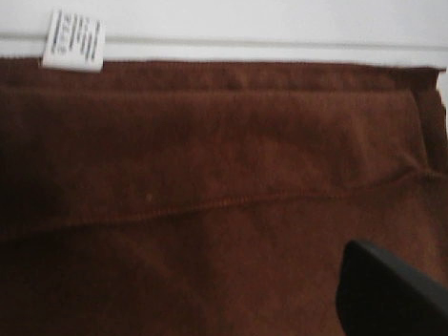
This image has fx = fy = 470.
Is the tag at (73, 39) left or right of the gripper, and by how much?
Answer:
left by 41 millimeters
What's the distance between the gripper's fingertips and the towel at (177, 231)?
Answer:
98 millimeters
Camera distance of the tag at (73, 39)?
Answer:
219 millimeters
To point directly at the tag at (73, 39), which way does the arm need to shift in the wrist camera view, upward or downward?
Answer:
up
